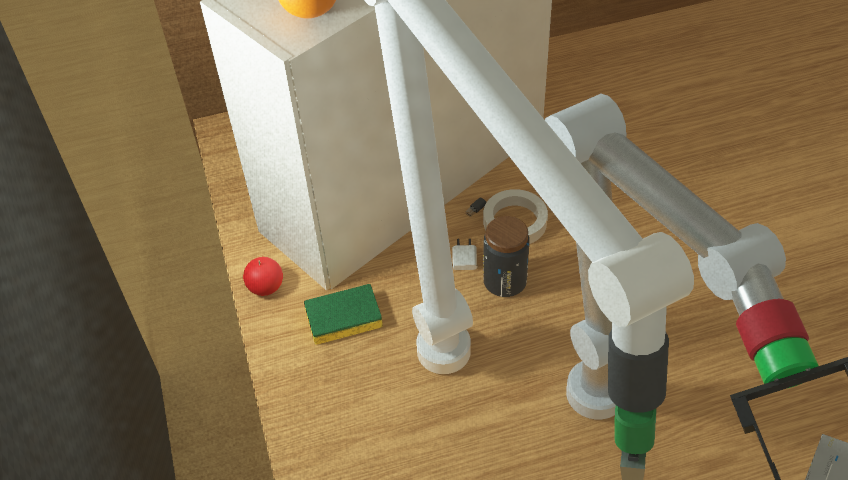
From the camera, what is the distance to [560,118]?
1131 millimetres

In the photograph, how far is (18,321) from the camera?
125.2 centimetres

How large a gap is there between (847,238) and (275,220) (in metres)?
0.937

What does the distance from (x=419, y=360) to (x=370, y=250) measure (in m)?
0.220

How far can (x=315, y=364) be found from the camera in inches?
59.46

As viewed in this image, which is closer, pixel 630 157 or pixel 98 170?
pixel 630 157

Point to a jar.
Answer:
[506, 256]

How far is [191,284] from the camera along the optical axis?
8.625 ft

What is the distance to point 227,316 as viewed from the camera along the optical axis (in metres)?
2.556

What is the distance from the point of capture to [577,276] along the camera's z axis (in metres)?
1.600

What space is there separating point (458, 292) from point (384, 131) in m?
0.263

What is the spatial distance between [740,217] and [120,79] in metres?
2.191

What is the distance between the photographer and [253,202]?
1624mm

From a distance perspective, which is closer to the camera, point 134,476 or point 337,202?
point 337,202

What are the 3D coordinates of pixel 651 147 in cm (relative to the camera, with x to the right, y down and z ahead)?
(41.0, -16.7, 178.2)

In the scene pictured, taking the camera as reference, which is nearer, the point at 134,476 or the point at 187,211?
the point at 134,476

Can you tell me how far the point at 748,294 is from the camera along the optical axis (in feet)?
3.585

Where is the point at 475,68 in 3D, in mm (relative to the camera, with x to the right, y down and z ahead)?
(51, -168, 972)
